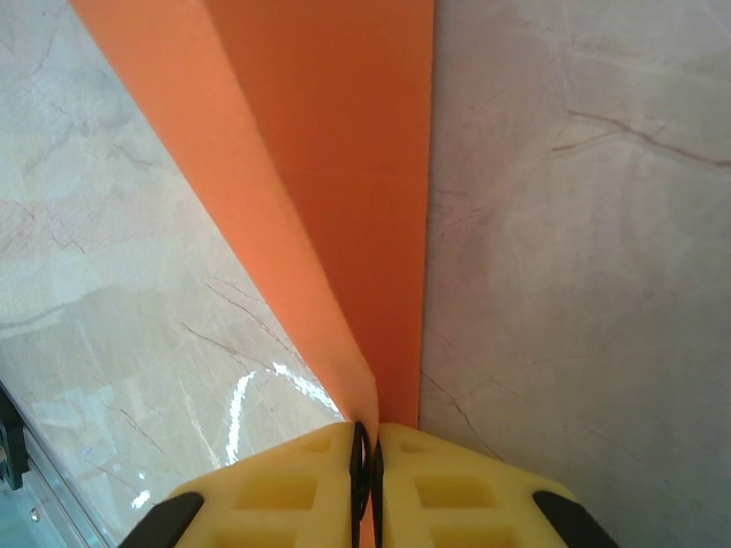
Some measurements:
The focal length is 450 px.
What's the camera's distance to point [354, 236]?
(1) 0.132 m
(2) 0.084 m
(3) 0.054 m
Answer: (2)
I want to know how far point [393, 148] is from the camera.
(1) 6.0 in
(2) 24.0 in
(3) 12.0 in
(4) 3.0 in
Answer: (4)
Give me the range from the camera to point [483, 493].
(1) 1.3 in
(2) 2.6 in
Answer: (2)
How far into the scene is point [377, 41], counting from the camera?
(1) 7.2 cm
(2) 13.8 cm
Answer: (1)
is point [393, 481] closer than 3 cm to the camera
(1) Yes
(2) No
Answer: (2)
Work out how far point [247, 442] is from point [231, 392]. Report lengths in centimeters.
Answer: 1.5 cm.
